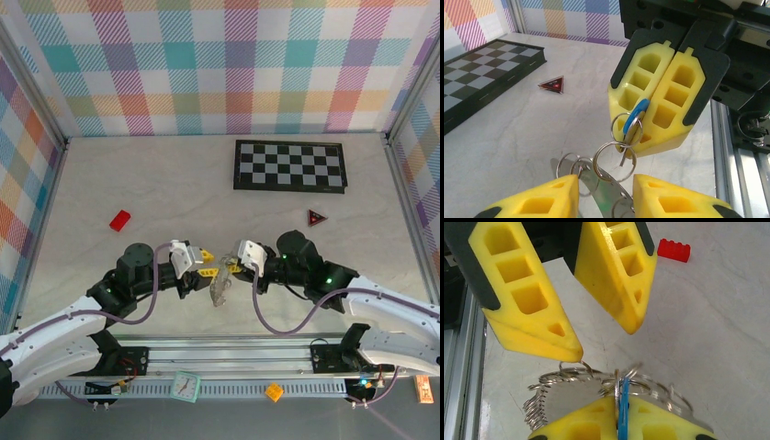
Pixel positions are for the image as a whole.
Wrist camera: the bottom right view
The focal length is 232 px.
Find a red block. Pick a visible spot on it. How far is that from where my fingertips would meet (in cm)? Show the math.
Where the fingertips would meet: pixel (621, 410), depth ≈ 9.3 cm
Red block: pixel (674, 249), depth ≈ 45.4 cm
Forward = object depth - fingertip depth = 45.4 - 9.3 = 36.1 cm
Right of the fingertips ≈ 11.0 cm
Down from the fingertips ≈ -18.0 cm
Total distance = √(forward² + right² + down²) = √(36.1² + 11.0² + (-18.0)²) = 41.8 cm
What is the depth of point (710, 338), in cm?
34.9
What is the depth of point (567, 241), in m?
0.137
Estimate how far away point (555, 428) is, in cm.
6.8
